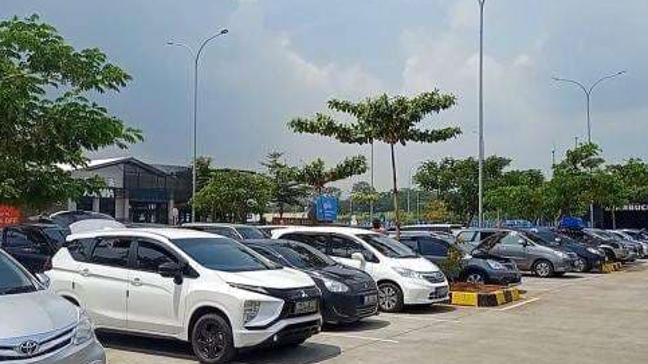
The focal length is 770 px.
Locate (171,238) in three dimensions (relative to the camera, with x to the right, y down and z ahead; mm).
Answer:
(-1982, 730, 9965)

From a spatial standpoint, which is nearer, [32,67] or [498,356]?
[498,356]

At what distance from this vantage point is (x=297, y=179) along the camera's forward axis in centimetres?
4109

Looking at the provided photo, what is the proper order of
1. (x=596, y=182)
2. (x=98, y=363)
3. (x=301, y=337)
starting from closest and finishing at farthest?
(x=98, y=363) < (x=301, y=337) < (x=596, y=182)

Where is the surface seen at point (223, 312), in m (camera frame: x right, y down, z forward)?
(-1.20, 1.55, 9.14)

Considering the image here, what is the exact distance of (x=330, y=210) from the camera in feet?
102

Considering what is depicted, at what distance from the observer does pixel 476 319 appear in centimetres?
1419

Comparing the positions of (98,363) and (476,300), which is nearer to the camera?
(98,363)

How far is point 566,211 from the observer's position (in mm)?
46554

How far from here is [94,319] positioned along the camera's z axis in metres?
10.0

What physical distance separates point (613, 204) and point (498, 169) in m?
28.0

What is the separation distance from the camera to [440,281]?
15222 millimetres

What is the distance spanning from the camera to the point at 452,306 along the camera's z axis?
1616cm

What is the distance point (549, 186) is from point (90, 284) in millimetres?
38987

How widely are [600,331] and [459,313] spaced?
295cm

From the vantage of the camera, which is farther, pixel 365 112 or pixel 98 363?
pixel 365 112

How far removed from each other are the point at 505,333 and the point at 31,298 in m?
8.17

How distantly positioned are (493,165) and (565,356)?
2487 inches

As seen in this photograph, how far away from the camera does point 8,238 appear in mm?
16409

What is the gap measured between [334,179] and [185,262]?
90.2 feet

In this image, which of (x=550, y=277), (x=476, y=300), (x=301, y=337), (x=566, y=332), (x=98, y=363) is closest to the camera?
(x=98, y=363)

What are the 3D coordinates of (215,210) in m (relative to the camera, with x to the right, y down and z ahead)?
(-6.78, 1.76, 48.04)

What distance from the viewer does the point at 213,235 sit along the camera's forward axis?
10599 mm
